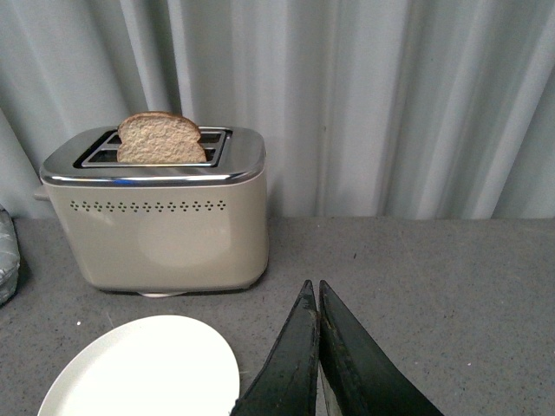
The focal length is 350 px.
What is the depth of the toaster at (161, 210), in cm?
39.7
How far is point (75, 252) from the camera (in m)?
0.421
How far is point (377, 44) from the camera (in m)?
0.471
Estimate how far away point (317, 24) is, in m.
0.496
